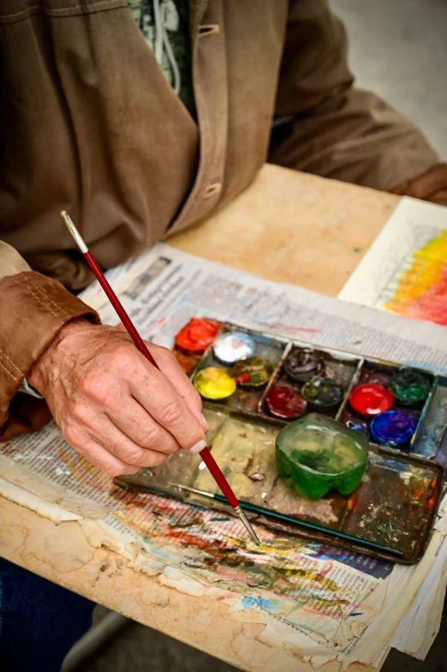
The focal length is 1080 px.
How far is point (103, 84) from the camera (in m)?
0.832
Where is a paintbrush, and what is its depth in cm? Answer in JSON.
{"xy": [151, 359], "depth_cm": 70.4}
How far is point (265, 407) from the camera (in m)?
0.810
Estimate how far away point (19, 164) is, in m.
0.830
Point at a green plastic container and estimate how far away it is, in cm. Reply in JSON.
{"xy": [321, 456], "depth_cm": 74.1}
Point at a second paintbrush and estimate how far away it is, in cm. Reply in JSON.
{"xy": [294, 520], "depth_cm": 72.4}
